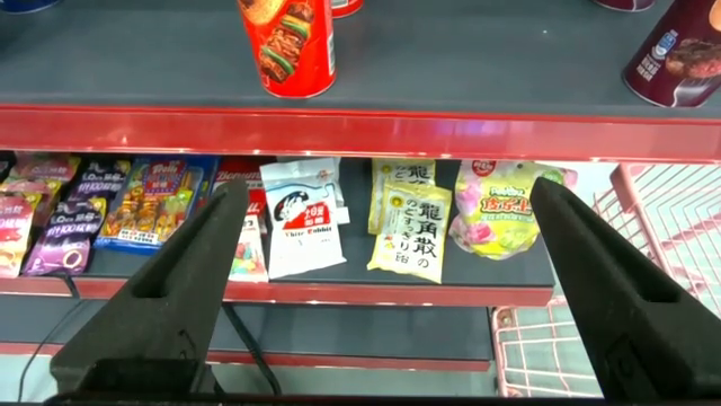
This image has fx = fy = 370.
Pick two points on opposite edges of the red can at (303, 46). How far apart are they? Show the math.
Actual span ≈ 6.0 cm
Edge pixels: (253, 50), (333, 45)
Span in pixels = √((333 - 253)² + (50 - 45)²) = 80 px
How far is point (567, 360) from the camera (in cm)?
101.6
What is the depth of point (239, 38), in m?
0.359
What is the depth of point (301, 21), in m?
0.249
